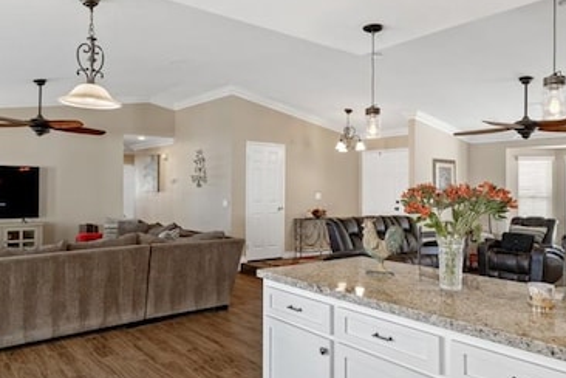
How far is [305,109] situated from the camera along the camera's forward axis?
329 inches

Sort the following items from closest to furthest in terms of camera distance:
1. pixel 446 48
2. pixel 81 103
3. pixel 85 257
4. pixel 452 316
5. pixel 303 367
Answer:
pixel 452 316 < pixel 303 367 < pixel 81 103 < pixel 85 257 < pixel 446 48

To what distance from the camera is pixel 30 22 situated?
3.96 m

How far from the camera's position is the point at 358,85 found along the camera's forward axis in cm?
661

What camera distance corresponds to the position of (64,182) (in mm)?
7694

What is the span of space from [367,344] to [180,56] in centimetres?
458

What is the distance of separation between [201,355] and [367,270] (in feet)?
5.94

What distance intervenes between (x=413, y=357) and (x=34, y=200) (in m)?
7.22

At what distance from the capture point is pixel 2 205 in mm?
7098

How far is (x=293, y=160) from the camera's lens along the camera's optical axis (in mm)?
8455

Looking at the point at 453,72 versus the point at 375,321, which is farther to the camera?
the point at 453,72

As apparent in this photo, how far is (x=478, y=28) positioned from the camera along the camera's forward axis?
4247mm

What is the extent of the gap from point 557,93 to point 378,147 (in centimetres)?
627

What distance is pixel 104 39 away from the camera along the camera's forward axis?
4.73 meters

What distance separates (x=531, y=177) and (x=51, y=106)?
8.45 metres

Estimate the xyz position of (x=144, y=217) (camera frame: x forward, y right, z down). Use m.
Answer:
(10.64, -3.31, 0.68)

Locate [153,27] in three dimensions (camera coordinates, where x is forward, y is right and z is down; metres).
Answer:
(4.51, -1.32, -1.64)

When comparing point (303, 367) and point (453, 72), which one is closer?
point (303, 367)

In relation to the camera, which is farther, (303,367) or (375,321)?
(303,367)

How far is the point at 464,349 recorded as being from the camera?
5.79 feet

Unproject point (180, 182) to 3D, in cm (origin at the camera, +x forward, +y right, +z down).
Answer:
(862, -199, -14)

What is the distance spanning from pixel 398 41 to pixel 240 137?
4619mm

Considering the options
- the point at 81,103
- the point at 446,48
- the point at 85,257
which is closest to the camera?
the point at 81,103
